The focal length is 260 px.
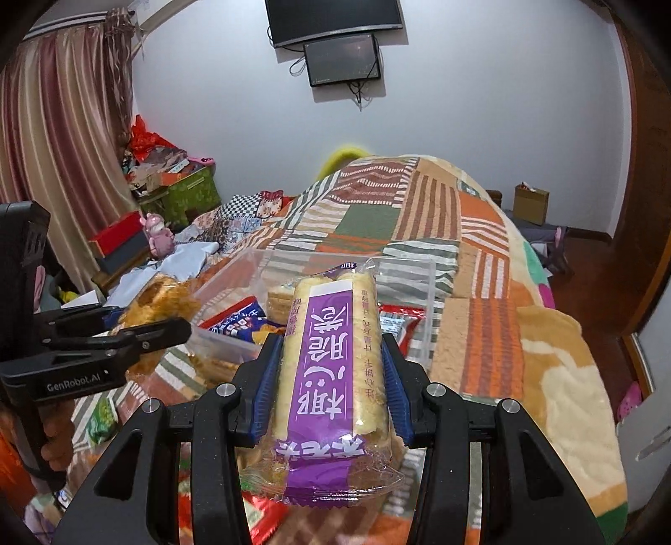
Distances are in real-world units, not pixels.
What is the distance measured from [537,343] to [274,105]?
1.670 metres

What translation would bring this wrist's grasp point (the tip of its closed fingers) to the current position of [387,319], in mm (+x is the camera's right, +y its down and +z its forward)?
(60, 6, 132)

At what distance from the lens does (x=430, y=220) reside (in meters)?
0.455

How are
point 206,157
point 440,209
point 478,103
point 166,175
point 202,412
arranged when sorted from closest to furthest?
point 202,412, point 440,209, point 478,103, point 166,175, point 206,157

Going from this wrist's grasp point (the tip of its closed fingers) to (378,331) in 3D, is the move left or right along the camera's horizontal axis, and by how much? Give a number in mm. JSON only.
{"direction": "right", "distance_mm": 21}

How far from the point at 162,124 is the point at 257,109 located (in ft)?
2.904

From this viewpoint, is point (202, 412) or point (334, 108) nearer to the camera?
point (202, 412)

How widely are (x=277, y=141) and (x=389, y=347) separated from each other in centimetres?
166.7

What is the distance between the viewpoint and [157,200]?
1.345 metres

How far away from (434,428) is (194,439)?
6.8cm

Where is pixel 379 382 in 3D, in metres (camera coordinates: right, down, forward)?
(0.019, 0.038, 0.089)

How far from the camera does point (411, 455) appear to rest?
164mm

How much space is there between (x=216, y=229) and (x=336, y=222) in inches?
28.90

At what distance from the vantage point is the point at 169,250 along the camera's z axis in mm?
967

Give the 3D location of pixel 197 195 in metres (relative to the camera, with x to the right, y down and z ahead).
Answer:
(-0.869, -0.553, 1.516)

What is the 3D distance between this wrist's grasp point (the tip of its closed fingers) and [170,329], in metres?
0.103

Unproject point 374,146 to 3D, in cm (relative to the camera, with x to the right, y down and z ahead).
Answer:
(27.1, -77.3, 136.3)

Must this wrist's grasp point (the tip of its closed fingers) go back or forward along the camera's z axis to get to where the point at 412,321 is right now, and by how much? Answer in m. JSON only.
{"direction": "forward", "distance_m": 0.136}

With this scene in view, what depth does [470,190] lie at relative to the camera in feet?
1.942

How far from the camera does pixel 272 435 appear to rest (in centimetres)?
7.9

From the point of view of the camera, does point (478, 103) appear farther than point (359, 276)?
Yes

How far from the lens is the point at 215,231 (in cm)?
103.3

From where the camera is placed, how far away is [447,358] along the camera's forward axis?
0.781ft

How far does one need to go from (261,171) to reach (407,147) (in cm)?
95.5

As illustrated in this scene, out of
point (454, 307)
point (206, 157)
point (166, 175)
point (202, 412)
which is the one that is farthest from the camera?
point (206, 157)

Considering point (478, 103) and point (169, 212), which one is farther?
point (169, 212)

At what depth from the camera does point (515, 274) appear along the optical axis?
35.3cm
